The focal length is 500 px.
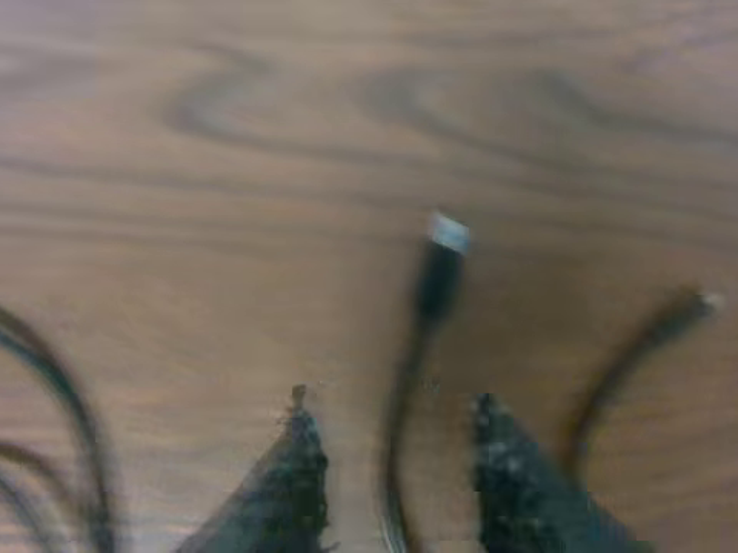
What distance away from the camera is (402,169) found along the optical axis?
0.222 metres

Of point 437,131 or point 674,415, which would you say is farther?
point 437,131

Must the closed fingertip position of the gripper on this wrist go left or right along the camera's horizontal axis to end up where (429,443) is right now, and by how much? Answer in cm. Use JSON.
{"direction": "right", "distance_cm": 1.9}

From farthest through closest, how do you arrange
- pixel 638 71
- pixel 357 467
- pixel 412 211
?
pixel 638 71 → pixel 412 211 → pixel 357 467

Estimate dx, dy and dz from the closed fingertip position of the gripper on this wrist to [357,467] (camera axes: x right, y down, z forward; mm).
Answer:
(-7, 35, 85)

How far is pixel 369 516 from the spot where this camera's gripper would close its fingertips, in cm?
9.4

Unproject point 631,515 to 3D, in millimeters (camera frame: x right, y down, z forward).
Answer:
(94, 86, 175)

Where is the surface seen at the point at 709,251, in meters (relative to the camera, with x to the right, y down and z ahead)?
(0.146, -0.011, 0.206)

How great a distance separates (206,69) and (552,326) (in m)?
0.199

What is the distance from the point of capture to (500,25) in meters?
0.250

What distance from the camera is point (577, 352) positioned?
0.634 ft

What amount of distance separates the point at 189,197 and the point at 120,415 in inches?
3.65

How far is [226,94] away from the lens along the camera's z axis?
0.237 metres

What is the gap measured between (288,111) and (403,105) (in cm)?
5.4

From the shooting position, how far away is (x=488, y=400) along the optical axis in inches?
7.41

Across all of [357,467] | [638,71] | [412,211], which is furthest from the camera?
[638,71]

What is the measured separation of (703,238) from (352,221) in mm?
151

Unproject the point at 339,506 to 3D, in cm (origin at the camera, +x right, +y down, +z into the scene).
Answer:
(-1.0, 8.1, 17.6)

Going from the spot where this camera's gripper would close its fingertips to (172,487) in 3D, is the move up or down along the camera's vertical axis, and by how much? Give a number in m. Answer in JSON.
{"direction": "down", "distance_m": 0.041}

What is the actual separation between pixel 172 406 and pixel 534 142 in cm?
19.0

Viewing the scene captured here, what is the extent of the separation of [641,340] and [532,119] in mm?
110

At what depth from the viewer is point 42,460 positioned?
0.184m

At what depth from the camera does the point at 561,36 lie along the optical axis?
9.71 inches

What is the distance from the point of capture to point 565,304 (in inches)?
7.87

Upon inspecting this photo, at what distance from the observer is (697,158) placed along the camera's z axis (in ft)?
0.727

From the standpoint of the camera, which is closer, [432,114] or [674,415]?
[674,415]

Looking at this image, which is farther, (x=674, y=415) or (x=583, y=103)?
(x=583, y=103)
